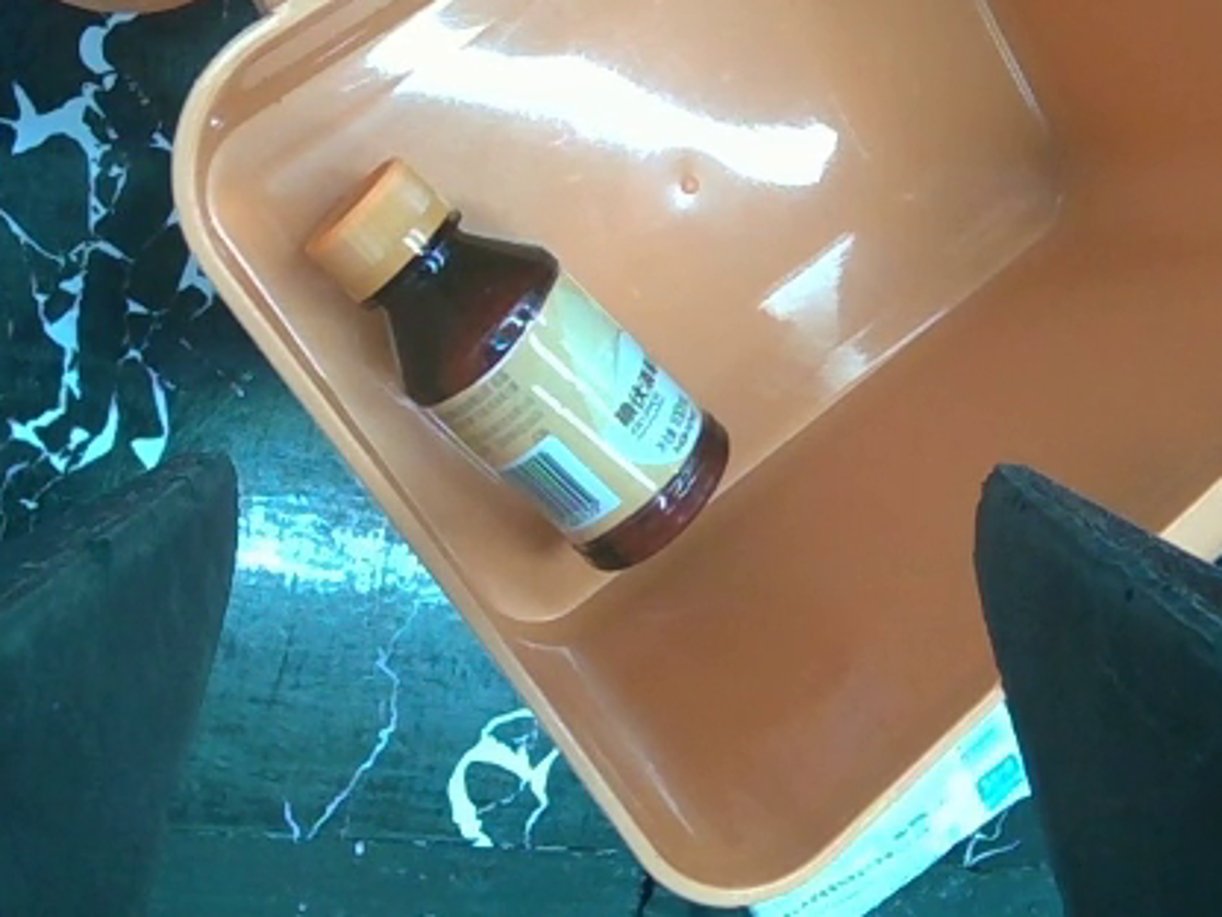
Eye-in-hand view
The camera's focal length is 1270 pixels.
Test: the brown syrup bottle width greater than 6 centimetres? Yes or no? -> no
How long does the brown syrup bottle measure from end to end? A rough figure will do. Answer in a sentence. -> The span of the brown syrup bottle along its longest direction is 10 centimetres.
What's the depth of the brown syrup bottle in this frame? A rough figure will do. Answer in a sentence. -> From the viewpoint of this photo, the brown syrup bottle is 26 centimetres away.
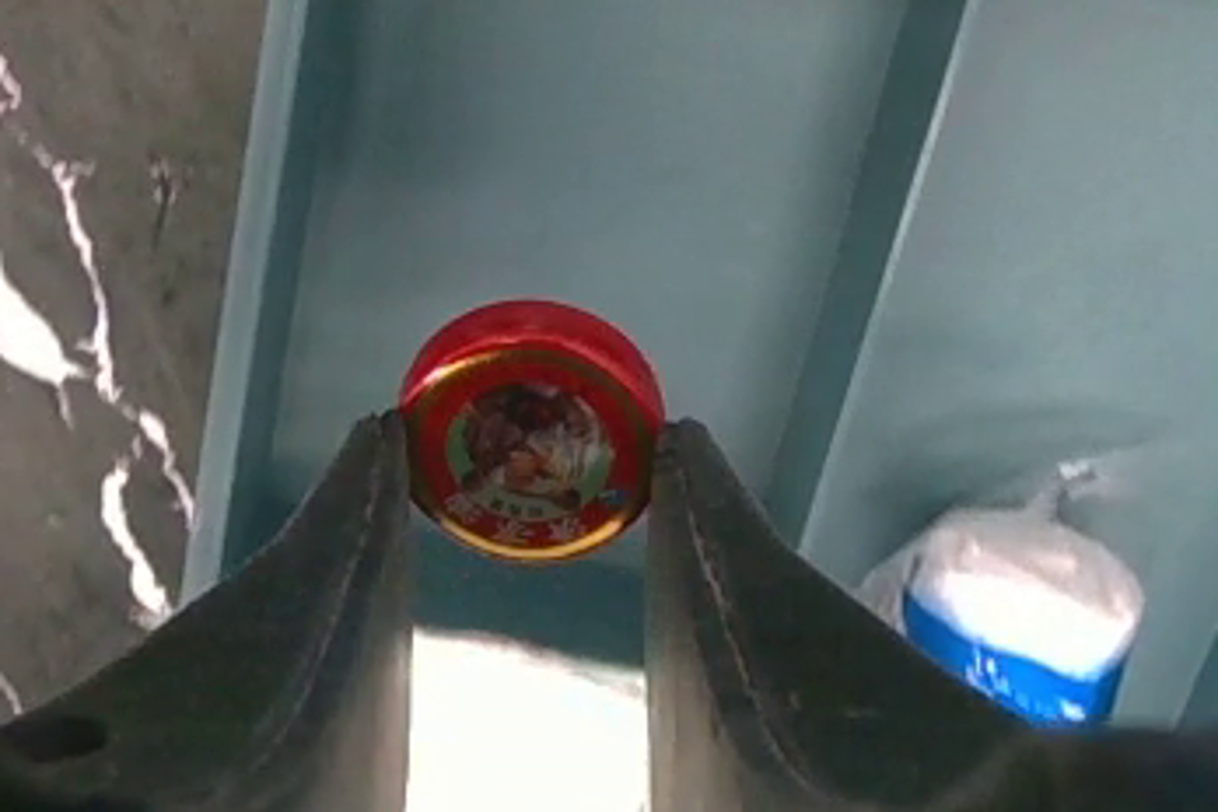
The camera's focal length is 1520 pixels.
Test: the small red round tin width greater than 5.4 centimetres? Yes or no? -> no
What's the depth of the small red round tin in this frame? A rough figure will do. Answer in a sentence. -> From the viewpoint of this photo, the small red round tin is 14 centimetres away.
